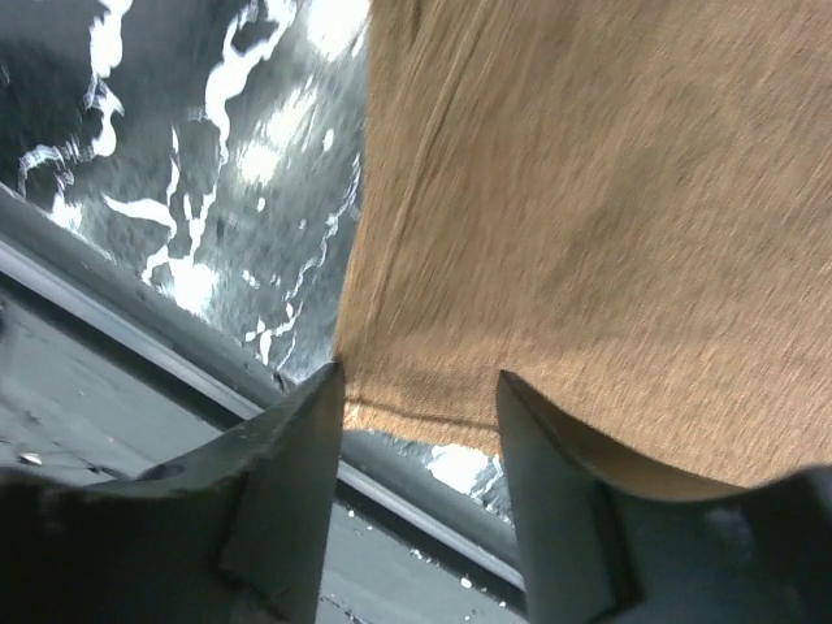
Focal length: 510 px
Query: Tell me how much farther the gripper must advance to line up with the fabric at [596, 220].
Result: ~2.6 cm
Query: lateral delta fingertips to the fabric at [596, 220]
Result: right 4.9 cm
